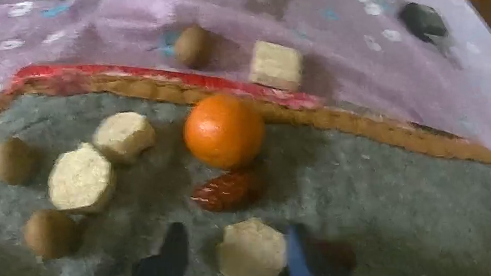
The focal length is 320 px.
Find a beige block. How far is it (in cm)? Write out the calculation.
Location: (275, 66)
Edges: (252, 60), (302, 71)
Size in the image = sqrt((302 - 252)^2 + (71 - 60)^2) = 51 px
Real size ≈ 3.0 cm
Depth = focal length * real size / size in the image = 320 * 3.0 / 51 = 18.8 cm
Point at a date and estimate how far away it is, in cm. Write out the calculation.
Location: (232, 189)
Edges: (196, 203), (261, 180)
Size in the image = sqrt((261 - 196)^2 + (203 - 180)^2) = 69 px
Real size ≈ 3.2 cm
Depth = focal length * real size / size in the image = 320 * 3.2 / 69 = 14.8 cm
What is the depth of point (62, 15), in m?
0.20
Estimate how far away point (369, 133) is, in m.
0.18
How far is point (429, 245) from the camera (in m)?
0.16
